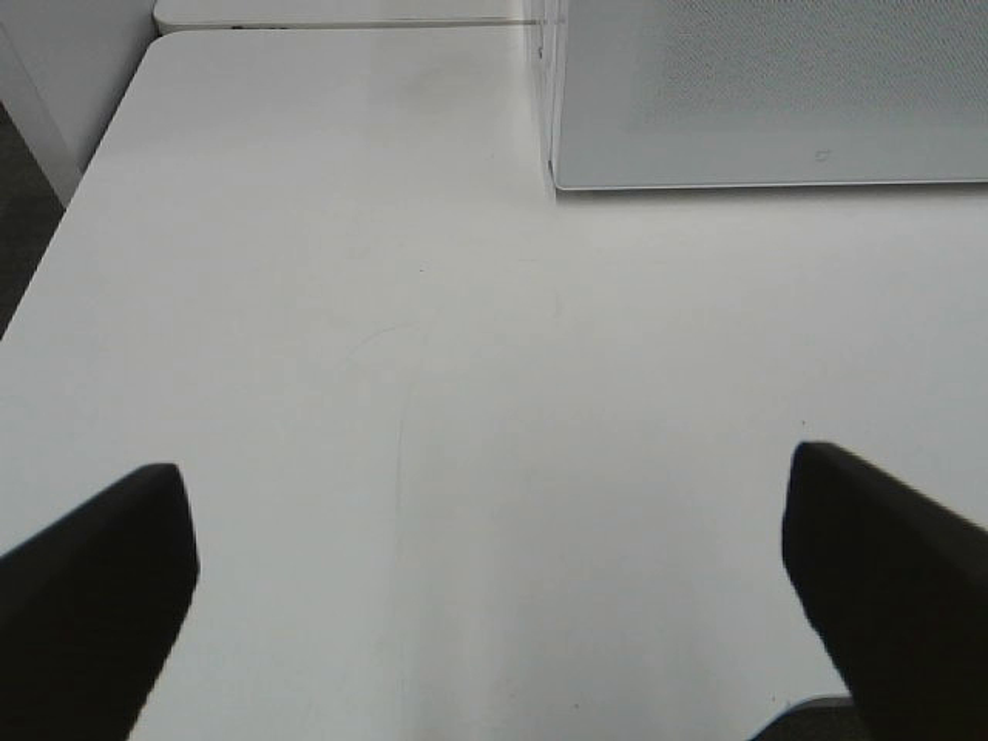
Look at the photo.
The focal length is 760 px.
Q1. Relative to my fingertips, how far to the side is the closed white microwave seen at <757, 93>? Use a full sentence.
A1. The off-center distance of the closed white microwave seen at <757, 93> from the gripper centerline is 17.1 cm right.

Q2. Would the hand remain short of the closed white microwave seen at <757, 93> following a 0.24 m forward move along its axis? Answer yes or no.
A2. yes

